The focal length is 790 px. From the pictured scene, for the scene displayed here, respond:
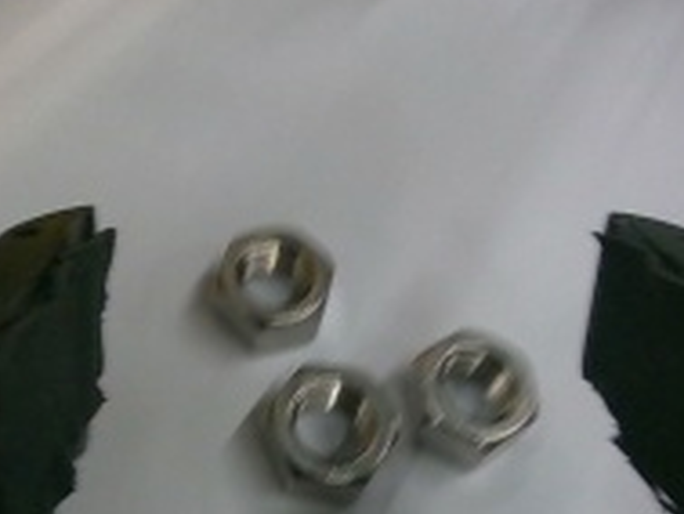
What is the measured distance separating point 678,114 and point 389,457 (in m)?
0.124

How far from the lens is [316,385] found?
0.143 meters

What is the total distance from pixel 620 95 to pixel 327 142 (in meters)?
0.081

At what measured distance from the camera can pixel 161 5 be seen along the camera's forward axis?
0.200 metres

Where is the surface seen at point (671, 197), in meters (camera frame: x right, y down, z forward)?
(0.077, -0.014, 0.192)

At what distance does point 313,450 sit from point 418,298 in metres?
0.042

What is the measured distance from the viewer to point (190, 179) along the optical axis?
0.171 m

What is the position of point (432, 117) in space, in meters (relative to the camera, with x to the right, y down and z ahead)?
(0.022, -0.034, 0.193)

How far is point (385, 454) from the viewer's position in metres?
0.136

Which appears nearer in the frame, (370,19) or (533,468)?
(533,468)

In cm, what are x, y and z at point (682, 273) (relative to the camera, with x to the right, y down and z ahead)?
(3.6, 0.2, 8.7)

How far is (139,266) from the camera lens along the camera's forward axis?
157mm

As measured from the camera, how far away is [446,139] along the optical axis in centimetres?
19.0

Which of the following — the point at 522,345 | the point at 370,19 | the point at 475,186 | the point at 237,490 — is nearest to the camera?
the point at 237,490

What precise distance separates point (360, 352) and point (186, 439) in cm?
3.8

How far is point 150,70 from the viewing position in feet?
0.612

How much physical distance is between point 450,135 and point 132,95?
3.01 inches

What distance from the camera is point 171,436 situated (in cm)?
13.9

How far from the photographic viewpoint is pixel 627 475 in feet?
0.496

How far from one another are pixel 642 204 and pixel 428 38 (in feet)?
0.224

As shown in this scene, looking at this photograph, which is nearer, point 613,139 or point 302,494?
point 302,494

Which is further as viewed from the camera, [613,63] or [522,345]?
[613,63]

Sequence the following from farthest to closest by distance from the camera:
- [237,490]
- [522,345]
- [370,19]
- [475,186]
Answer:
[370,19] → [475,186] → [522,345] → [237,490]
